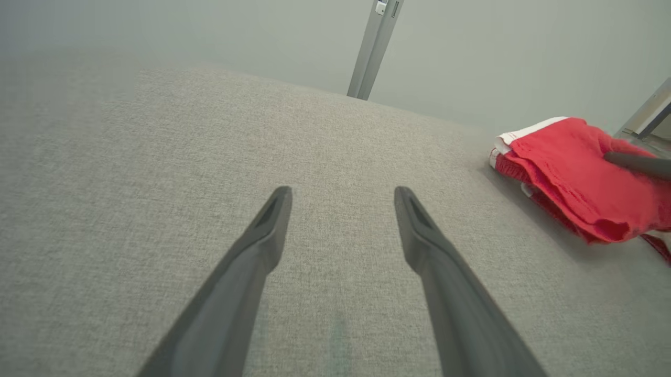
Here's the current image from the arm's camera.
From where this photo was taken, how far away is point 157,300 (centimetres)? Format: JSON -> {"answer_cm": 13.0}
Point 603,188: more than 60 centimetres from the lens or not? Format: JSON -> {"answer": false}
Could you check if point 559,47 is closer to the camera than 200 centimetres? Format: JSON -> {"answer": true}
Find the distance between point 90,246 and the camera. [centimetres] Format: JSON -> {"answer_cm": 13.9}
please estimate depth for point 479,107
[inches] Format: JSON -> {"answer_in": 31.7}
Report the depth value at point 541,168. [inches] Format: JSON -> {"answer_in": 10.1}
